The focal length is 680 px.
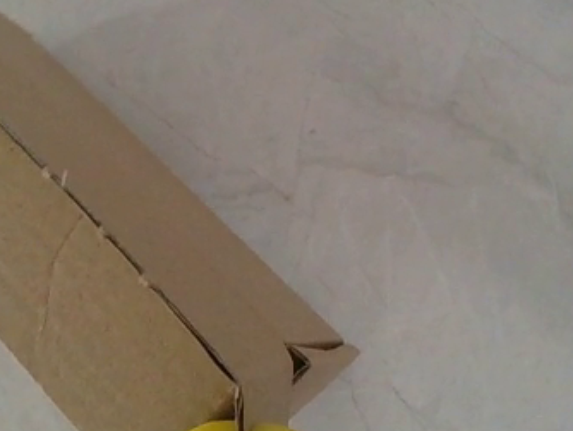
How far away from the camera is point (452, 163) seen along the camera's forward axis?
0.30 m

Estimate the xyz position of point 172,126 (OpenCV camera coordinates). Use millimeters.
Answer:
(-52, -40, 301)

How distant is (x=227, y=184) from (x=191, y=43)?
6.8 cm

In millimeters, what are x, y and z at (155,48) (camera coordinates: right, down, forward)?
(-61, -77, 307)

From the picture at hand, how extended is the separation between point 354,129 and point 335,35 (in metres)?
0.04

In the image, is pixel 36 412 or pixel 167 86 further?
pixel 167 86

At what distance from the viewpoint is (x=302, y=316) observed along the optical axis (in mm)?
280

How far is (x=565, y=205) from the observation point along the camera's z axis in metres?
0.30

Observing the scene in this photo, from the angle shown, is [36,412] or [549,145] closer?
[36,412]

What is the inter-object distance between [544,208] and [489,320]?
5.4 cm

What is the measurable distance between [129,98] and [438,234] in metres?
0.15

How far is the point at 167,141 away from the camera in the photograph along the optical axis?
30.0cm

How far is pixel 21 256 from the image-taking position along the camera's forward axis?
0.14 metres

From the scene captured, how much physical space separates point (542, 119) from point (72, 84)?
209 mm

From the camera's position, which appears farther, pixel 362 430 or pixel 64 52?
pixel 64 52

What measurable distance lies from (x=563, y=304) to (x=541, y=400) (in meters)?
0.04

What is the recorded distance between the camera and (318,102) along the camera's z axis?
303 mm

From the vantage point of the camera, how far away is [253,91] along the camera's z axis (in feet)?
1.00

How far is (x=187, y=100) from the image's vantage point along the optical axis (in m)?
0.30

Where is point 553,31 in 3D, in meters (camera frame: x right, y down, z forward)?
(0.119, -0.082, 0.309)

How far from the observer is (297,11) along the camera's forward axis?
0.31 m
